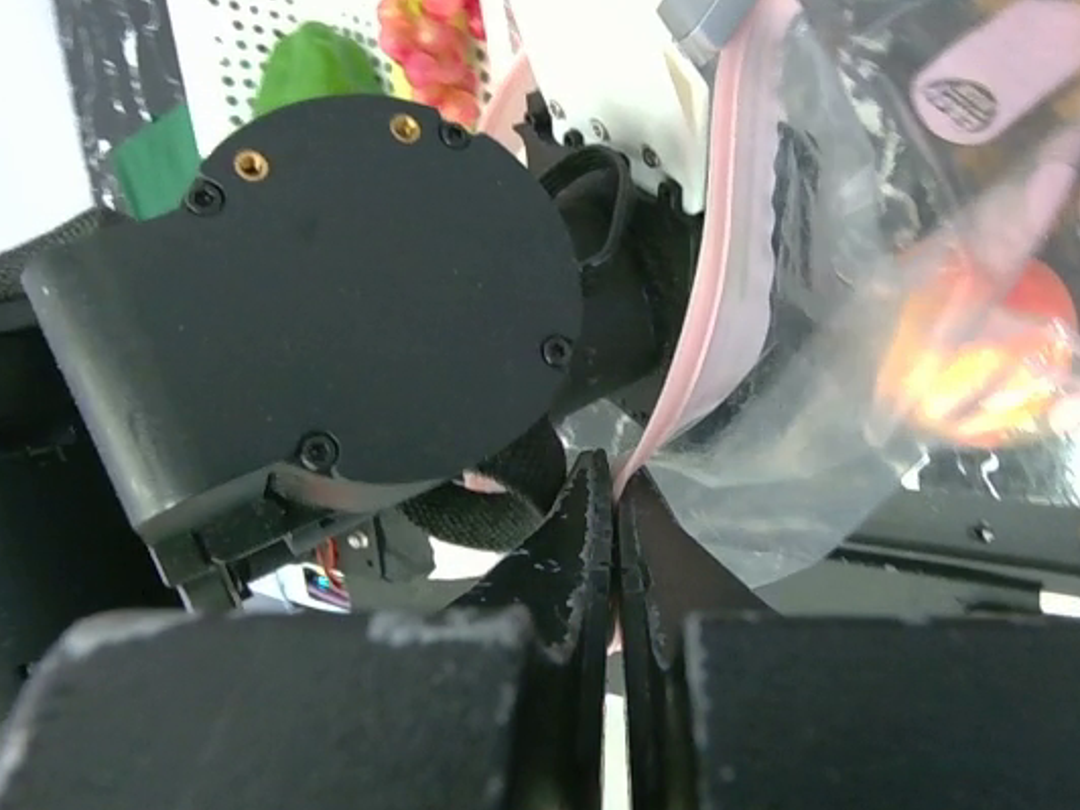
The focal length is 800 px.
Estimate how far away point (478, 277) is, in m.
0.124
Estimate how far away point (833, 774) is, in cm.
3.0
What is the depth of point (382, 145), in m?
0.122
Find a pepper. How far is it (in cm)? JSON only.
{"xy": [317, 61], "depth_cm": 45.6}
